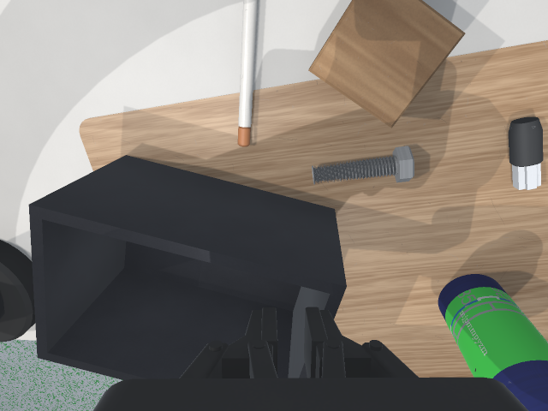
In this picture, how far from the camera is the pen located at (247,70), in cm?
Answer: About 19.4 centimeters
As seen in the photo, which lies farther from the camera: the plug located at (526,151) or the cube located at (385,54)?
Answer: The plug
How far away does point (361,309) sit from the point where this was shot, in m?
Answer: About 0.257 meters
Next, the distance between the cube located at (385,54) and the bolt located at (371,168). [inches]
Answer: About 2.7 inches
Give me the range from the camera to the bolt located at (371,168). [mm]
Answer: About 203 millimeters
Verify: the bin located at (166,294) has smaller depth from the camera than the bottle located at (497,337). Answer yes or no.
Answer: No
